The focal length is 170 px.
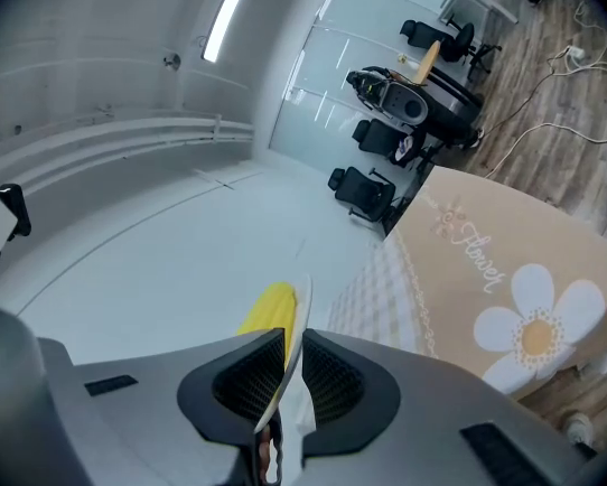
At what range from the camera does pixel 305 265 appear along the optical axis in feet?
3.950

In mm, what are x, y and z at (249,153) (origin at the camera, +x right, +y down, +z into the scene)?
(-977, -1629, 2771)

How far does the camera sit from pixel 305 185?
2.601 meters

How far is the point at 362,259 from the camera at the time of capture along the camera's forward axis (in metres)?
1.558

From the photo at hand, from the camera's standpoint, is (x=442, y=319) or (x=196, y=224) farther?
(x=196, y=224)

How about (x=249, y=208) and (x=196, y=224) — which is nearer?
(x=196, y=224)

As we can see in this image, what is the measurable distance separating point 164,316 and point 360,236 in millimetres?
1900

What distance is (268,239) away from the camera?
1.294 m

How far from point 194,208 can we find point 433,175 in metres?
1.566

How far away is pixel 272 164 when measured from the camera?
2751 mm

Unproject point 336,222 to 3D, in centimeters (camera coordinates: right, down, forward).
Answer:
(39.5, -24.8, 198.1)

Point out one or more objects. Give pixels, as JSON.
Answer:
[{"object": "corn", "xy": [270, 309]}]

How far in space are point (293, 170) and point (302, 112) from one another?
94.7 cm

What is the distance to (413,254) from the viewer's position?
16.28 inches

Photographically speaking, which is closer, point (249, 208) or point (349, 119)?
point (249, 208)

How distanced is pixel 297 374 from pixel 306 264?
29.08 inches

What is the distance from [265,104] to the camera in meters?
2.284

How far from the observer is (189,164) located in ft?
6.196
